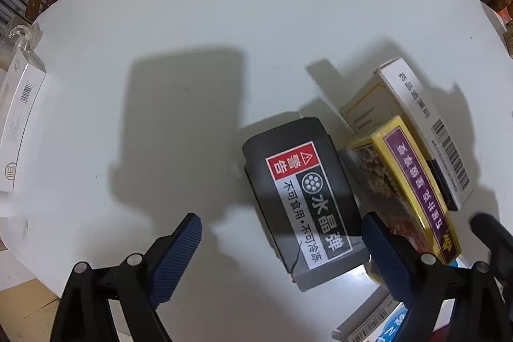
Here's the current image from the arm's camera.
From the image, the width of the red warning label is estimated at 13 mm.
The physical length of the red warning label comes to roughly 27 mm.
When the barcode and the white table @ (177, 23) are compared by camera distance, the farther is the white table.
